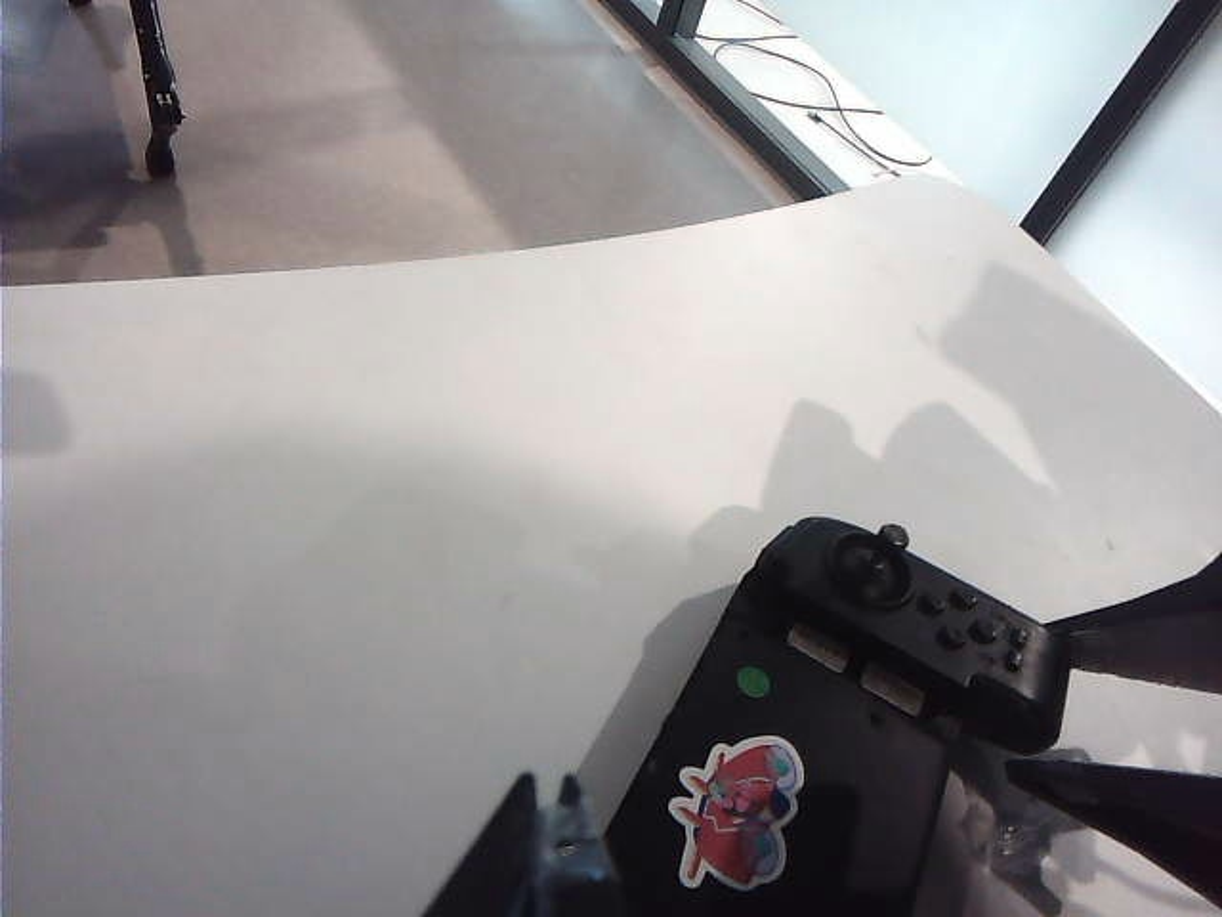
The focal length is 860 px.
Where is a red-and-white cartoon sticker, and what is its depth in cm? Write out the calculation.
Position in the image: (739, 803)
Opposite edges: (671, 812), (795, 812)
Span in pixels = 795 - 671 = 124 px
Actual span ≈ 3.6 cm
Distance = focal length · actual span / span in pixels = 860 · 3.6 / 124 = 25.0 cm
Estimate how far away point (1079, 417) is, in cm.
45.8
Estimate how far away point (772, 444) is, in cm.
38.0
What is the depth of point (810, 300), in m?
0.46
